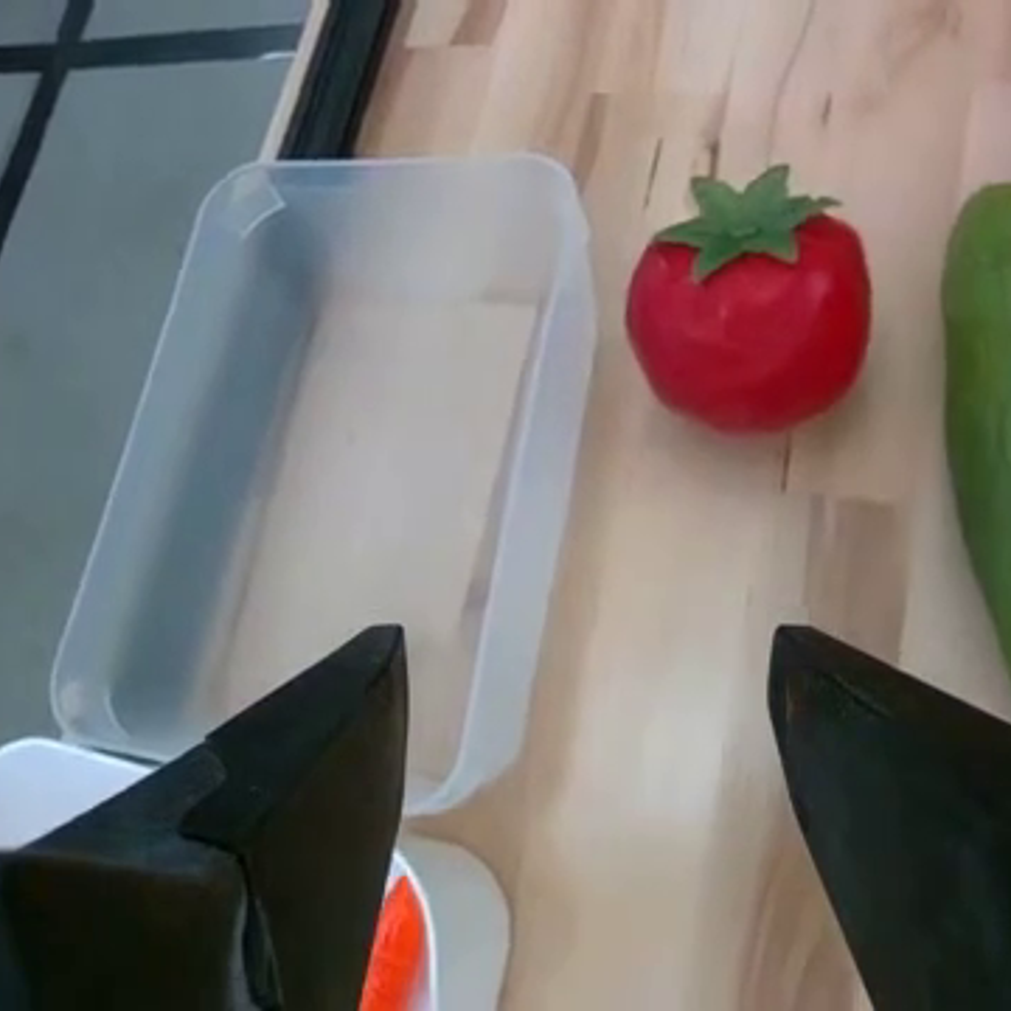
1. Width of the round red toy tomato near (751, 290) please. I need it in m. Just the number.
0.064
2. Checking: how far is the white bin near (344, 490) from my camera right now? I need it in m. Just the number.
0.324
